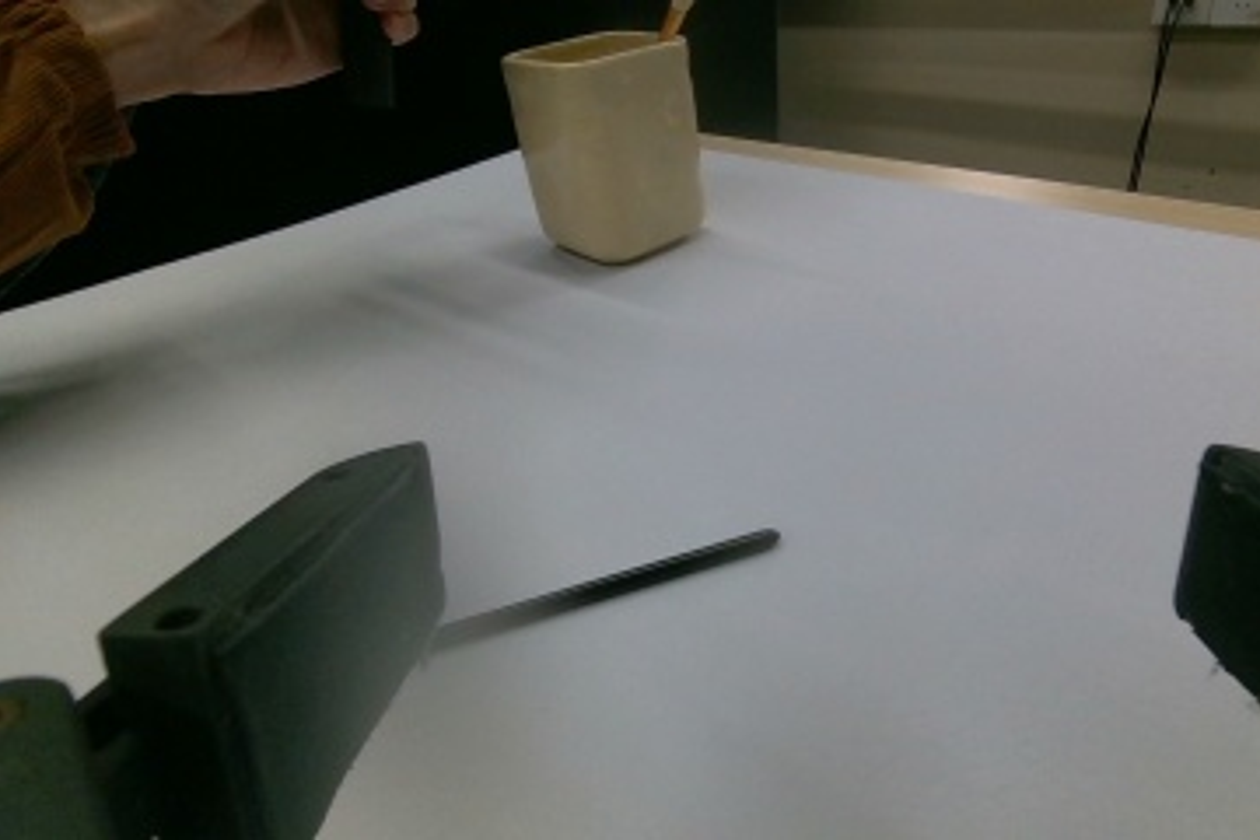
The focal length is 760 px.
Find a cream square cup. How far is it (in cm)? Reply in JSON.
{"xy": [596, 85], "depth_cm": 38.0}
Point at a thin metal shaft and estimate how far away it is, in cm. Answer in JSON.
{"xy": [551, 603], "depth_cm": 23.0}
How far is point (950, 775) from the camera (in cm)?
17.4
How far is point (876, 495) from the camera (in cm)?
25.5
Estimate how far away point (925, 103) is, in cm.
159.7
